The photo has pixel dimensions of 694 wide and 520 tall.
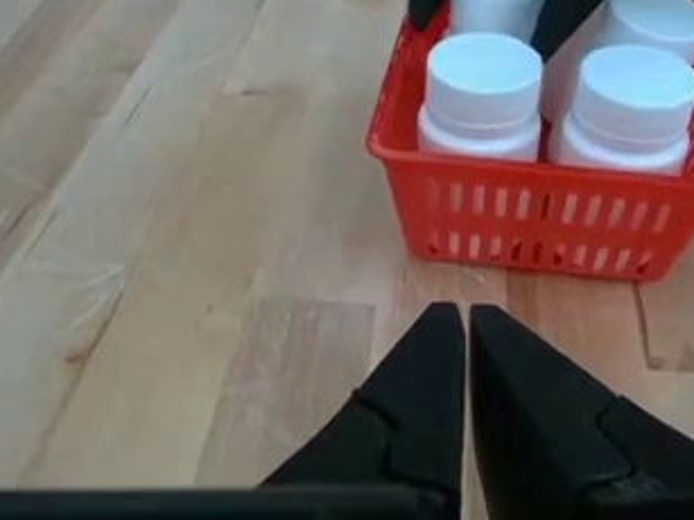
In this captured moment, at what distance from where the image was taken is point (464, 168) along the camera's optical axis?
21.8 centimetres

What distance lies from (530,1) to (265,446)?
17.0cm

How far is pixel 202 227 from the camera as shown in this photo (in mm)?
283

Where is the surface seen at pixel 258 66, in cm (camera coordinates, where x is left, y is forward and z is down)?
(4.2, 36.1, -9.5)

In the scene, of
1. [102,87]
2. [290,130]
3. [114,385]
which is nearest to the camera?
[114,385]

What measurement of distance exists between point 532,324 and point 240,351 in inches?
3.75

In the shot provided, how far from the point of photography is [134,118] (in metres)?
0.34

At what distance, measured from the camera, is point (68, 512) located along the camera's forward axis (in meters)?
0.04

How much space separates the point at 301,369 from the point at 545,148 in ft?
0.36

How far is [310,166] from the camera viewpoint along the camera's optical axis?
30.5 centimetres

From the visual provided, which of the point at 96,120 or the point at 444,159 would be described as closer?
the point at 444,159

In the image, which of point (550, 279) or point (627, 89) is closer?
point (627, 89)

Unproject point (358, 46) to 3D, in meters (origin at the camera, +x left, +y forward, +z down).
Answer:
(-0.006, 0.372, -0.110)

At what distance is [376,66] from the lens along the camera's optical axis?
357 mm

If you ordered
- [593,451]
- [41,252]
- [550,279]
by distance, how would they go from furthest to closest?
[41,252], [550,279], [593,451]

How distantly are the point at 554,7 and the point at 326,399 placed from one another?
14.2 cm

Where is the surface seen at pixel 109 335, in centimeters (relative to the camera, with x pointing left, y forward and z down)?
(7.6, 24.8, 2.4)

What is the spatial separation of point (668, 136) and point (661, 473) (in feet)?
0.57

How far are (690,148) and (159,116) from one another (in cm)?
22.4

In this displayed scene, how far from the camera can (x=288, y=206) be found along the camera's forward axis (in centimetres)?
28.9

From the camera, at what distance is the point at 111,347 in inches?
9.64

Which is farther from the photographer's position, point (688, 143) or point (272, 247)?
point (272, 247)

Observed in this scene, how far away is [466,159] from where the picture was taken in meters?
0.22
